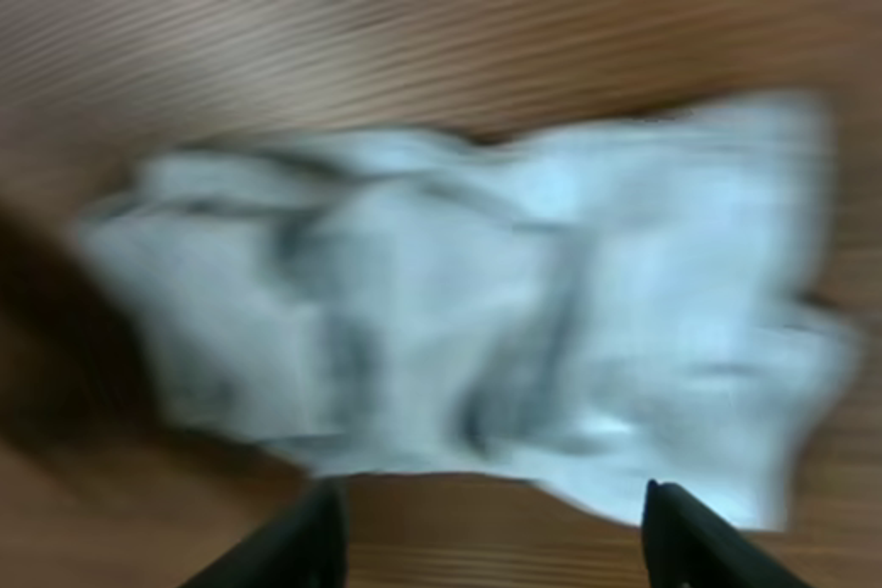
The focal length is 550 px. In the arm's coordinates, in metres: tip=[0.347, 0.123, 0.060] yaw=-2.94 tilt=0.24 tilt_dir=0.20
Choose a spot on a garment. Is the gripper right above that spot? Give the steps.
Garment: at (428, 304)
Spot straight below the gripper: (562, 337)
Gap right in the image ≈ -0.038 m
Gap up in the image ≈ 0.007 m
Image right, in the arm's axes = (cos(yaw), sin(yaw)) = (cos(-2.94), sin(-2.94)) = (-0.980, -0.200)
Image up, in the arm's axes = (-sin(yaw), cos(yaw)) = (0.200, -0.980)
Move = gap right * image right + gap up * image up = -0.038 * (-0.980, -0.200) + 0.007 * (0.200, -0.980) = (0.039, 0.001) m
New position = tip + move = (0.347, 0.123) + (0.039, 0.001) = (0.386, 0.124) m
Length of the move = sqrt(0.039^2 + 0.001^2) = 0.039 m
Lined up (within 0.02 m)? 0.039 >= 0.02, so no
